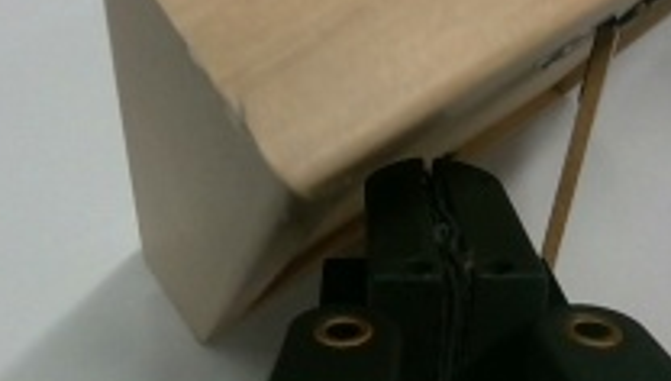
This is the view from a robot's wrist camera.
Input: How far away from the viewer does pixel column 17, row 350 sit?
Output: Around 15.4 cm.
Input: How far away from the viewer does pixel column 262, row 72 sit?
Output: Around 5.0 cm.
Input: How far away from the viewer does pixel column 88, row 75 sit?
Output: Around 20.0 cm.
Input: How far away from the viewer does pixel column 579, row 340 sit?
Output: Around 7.0 cm.
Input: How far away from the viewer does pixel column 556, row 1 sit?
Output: Around 5.6 cm.
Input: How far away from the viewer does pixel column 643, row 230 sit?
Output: Around 16.8 cm.
